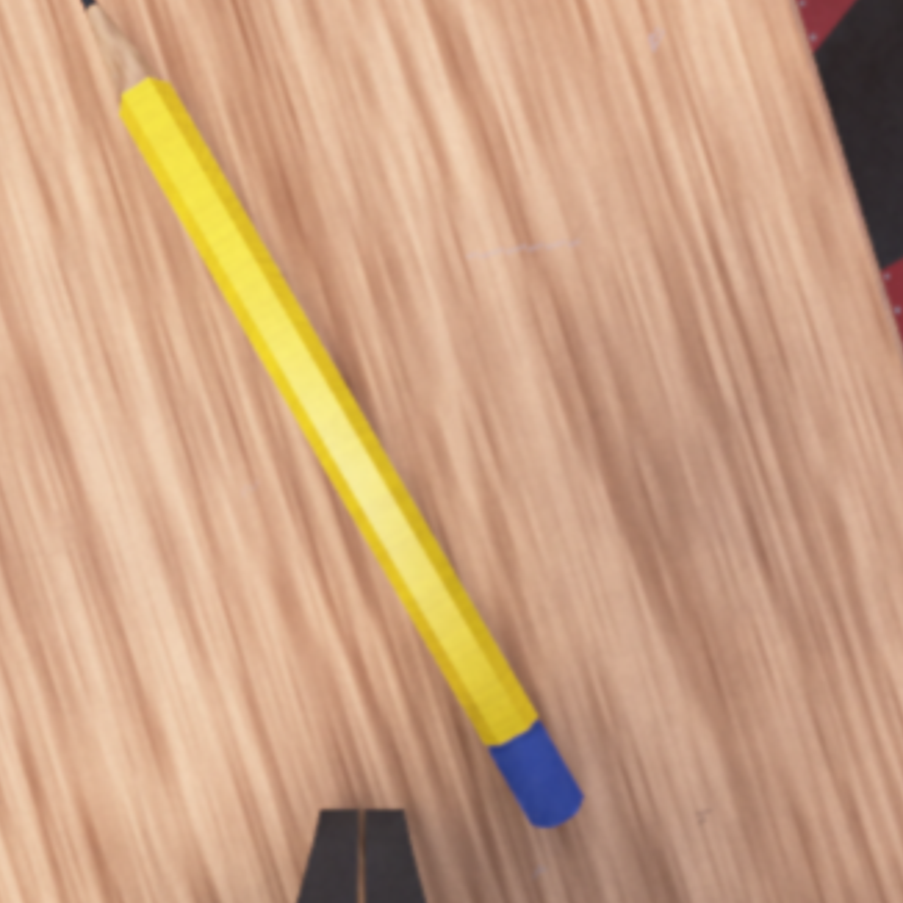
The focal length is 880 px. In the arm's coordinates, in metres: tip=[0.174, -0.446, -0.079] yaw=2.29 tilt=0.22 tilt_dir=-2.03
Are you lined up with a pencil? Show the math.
Pencil: pixel (336, 430)
Where the gripper would land: (363, 819)
Gap right in the image ~ -0.004 m
Gap up in the image ~ 0.059 m
Image right, in the arm's axes = (cos(yaw), sin(yaw)) = (cos(2.29), sin(2.29)) = (-0.659, 0.752)
Image up, in the arm's axes = (-sin(yaw), cos(yaw)) = (-0.752, -0.659)
Move = gap right * image right + gap up * image up = -0.004 * (-0.659, 0.752) + 0.059 * (-0.752, -0.659) = (-0.042, -0.042) m
New position = tip + move = (0.174, -0.446) + (-0.042, -0.042) = (0.132, -0.488) m
Distance to move = sqrt((-0.042)**2 + (-0.042)**2) = 0.059 m
Lined up (within 0.02 m)? 0.059 >= 0.02, so no
